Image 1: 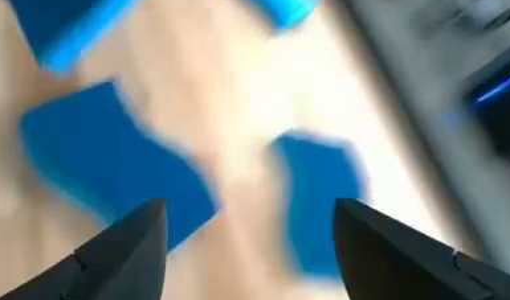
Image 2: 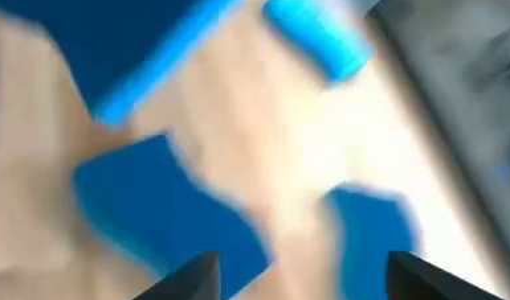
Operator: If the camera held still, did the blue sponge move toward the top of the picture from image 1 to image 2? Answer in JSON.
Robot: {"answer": "no"}
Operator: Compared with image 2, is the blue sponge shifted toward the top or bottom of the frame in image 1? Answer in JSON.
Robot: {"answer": "top"}
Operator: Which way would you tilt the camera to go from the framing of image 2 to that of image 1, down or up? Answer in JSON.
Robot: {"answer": "down"}
